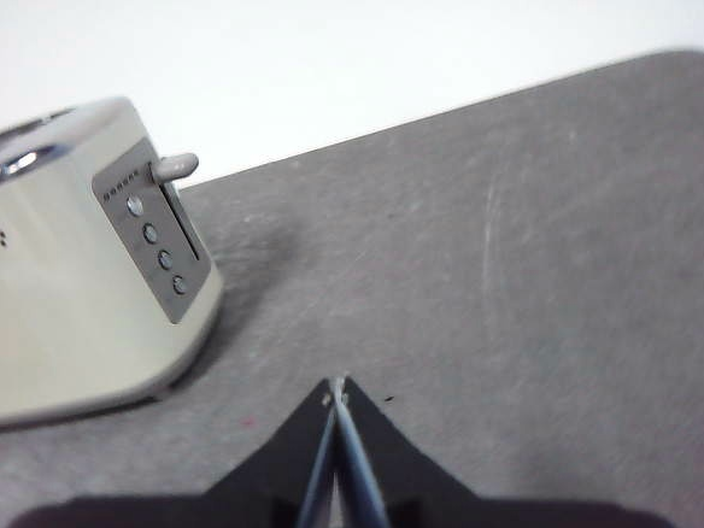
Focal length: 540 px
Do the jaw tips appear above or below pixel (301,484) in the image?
Above.
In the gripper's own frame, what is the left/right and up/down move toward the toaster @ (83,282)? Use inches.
Left: 6.0 inches and down: 1.7 inches.
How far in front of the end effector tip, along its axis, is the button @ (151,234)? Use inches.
9.7 inches.
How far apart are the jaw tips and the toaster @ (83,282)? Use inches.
10.1 inches.
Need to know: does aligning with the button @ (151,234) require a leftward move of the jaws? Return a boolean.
True
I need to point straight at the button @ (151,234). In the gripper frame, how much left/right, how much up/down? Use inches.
Left: 4.8 inches and down: 1.0 inches.
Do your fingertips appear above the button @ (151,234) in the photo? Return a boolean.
False.
